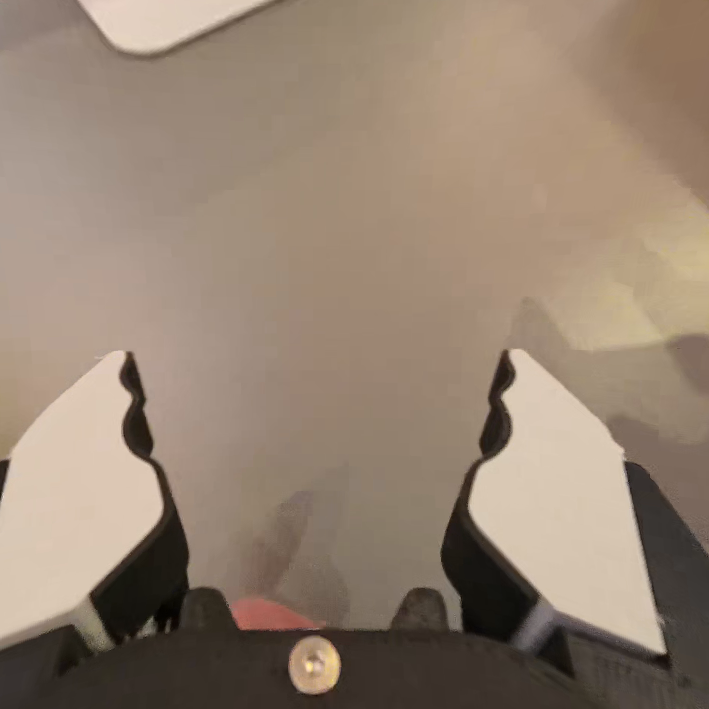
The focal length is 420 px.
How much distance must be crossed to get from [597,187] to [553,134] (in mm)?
43

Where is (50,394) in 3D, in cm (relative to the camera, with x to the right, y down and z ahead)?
(-14.9, 2.0, 18.9)

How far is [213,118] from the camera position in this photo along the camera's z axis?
25.9 centimetres

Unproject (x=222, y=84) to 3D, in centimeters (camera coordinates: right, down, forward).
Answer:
(-8.7, -17.1, 27.0)

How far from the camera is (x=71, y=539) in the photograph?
6.2cm

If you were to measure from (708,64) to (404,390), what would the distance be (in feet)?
0.97

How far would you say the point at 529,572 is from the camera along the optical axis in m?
0.06

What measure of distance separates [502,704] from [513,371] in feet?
0.26

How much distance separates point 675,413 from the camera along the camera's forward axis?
0.21 meters

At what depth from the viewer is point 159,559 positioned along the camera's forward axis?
0.06m

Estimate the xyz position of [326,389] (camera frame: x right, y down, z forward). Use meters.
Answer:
(-0.015, 0.018, 0.201)

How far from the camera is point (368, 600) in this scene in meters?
0.17

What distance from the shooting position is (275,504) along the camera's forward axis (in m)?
0.18

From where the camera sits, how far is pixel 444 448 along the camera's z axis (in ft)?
0.64

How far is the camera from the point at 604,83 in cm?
28.7

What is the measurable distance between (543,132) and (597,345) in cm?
13.8
